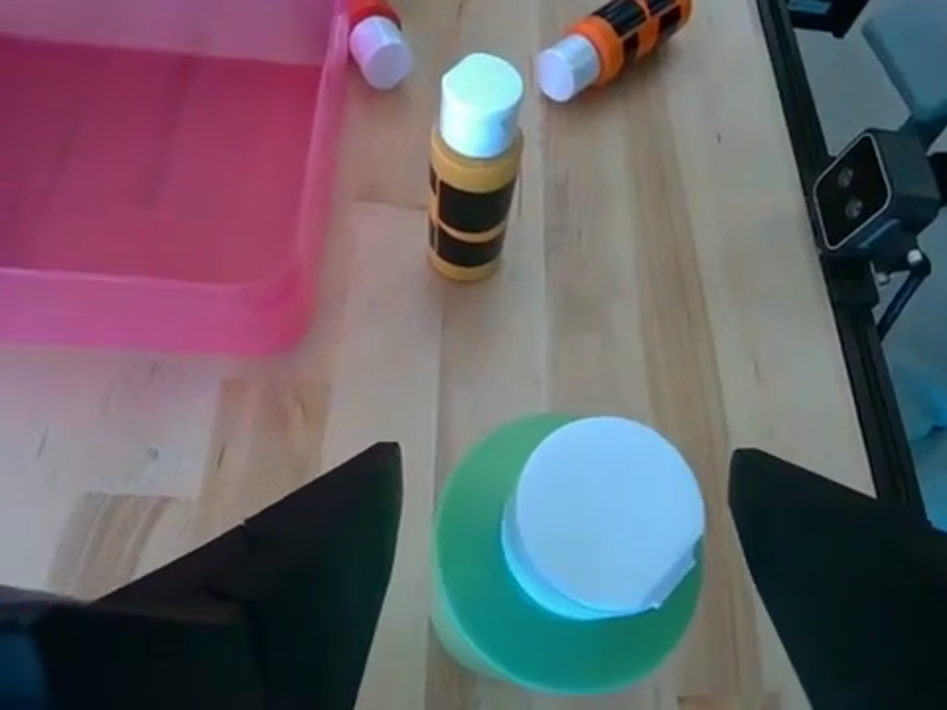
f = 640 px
> how far r the fingers from the white-capped green bottle at 569,559
Tell me briefly.
The separation between the fingertips and the white-capped green bottle at 569,559 measures 1.0 in.
